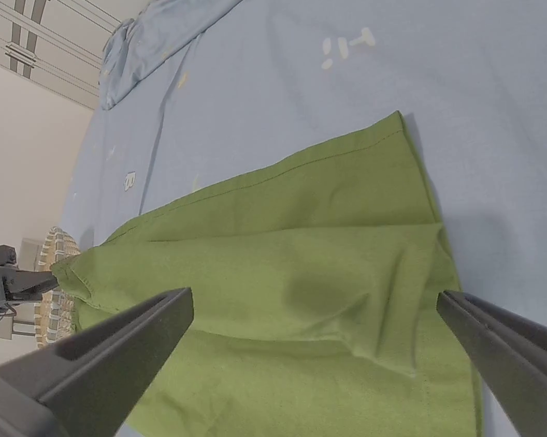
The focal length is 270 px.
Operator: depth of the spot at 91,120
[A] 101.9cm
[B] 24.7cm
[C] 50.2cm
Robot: [A]
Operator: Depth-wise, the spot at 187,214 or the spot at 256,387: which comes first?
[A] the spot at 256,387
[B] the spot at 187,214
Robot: [A]
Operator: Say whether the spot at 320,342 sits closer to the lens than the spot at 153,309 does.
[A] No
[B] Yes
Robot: [A]
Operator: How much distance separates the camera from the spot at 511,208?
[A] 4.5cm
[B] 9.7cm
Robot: [B]
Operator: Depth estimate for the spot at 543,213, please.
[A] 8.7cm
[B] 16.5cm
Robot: [A]
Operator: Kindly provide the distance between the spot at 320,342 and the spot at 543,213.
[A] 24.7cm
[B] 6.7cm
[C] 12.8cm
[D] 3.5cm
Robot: [C]
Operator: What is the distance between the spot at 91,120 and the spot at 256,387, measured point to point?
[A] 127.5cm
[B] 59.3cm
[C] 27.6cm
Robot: [A]
